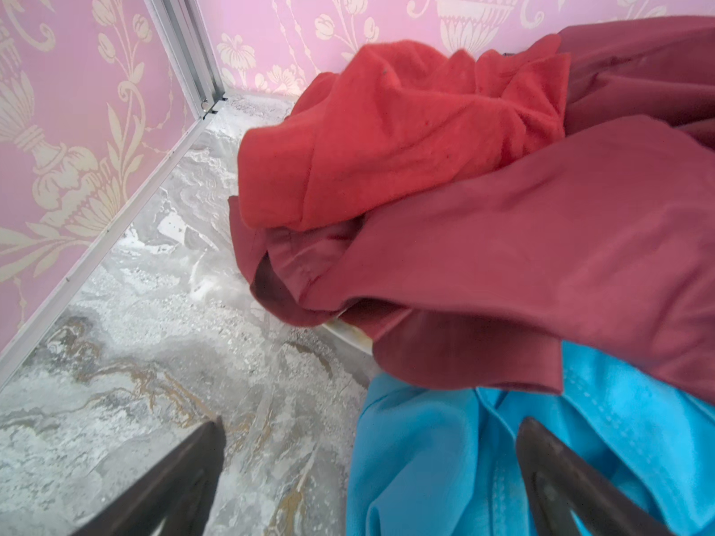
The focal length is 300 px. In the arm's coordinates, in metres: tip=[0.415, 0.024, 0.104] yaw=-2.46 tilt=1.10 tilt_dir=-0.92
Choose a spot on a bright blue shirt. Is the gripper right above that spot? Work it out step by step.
Bright blue shirt: at (446, 463)
Where the gripper would land: (359, 461)
Gap right in the image ~ 0.036 m
Gap up in the image ~ -0.003 m
Image right, in the arm's axes = (cos(yaw), sin(yaw)) = (cos(-2.46), sin(-2.46)) = (-0.777, -0.630)
Image up, in the arm's axes = (-sin(yaw), cos(yaw)) = (0.630, -0.777)
Move = gap right * image right + gap up * image up = 0.036 * (-0.777, -0.630) + (-0.003) * (0.630, -0.777) = (-0.030, -0.020) m
New position = tip + move = (0.415, 0.024) + (-0.030, -0.020) = (0.385, 0.004) m
Length of the move = sqrt((-0.030)**2 + (-0.020)**2) = 0.036 m
Lined up (within 0.02 m)? 0.036 >= 0.02, so no
